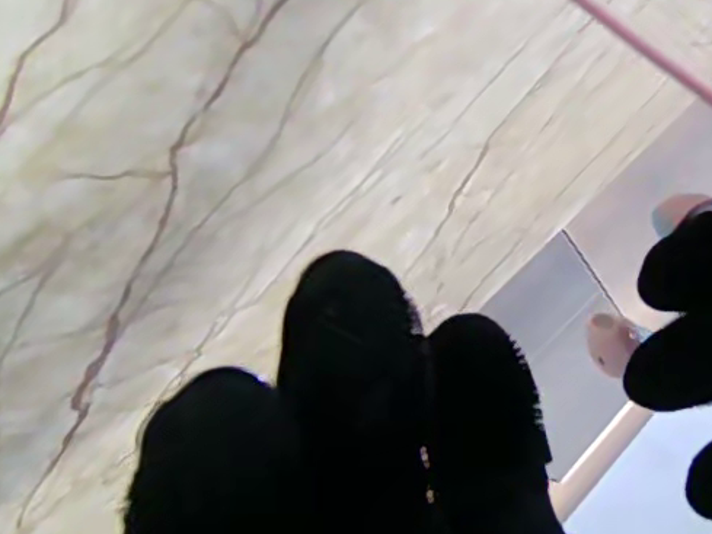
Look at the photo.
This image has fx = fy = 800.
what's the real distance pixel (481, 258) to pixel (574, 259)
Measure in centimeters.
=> 13.6
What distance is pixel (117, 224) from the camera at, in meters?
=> 0.231
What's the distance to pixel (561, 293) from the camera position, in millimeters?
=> 552
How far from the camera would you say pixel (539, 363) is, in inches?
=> 20.6
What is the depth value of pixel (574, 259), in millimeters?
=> 566
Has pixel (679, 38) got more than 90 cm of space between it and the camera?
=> no
